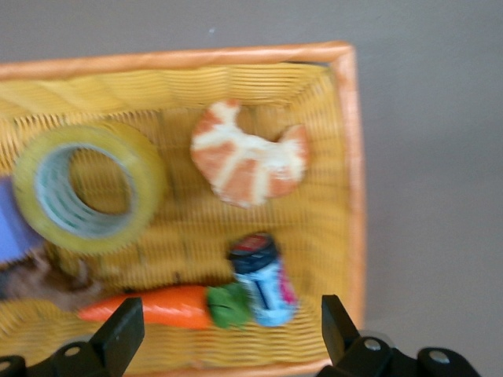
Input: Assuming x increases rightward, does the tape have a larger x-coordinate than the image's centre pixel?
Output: No.
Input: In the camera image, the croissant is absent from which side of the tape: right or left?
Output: Left.
